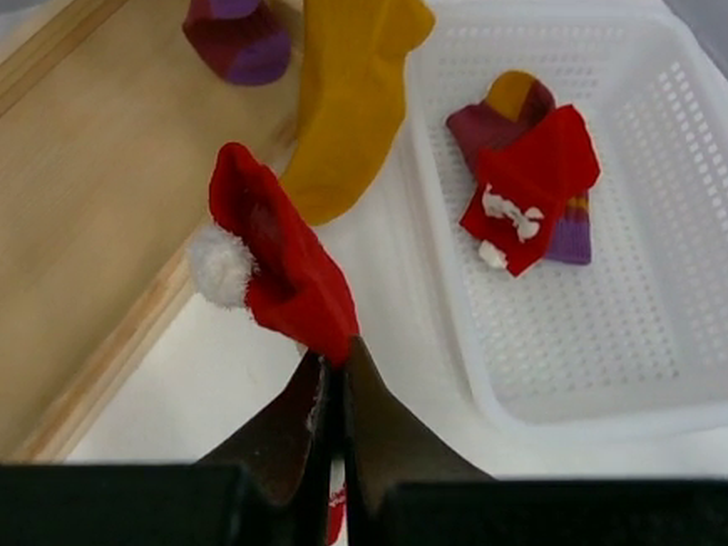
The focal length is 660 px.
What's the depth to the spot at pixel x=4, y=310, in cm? 46.8
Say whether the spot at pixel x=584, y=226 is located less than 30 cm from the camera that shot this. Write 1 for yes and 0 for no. 0
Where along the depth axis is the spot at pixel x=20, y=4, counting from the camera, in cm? 59.1
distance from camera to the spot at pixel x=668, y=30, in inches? 22.2
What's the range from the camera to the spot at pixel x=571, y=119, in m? 0.585
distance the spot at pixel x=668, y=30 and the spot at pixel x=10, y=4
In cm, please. 58.8
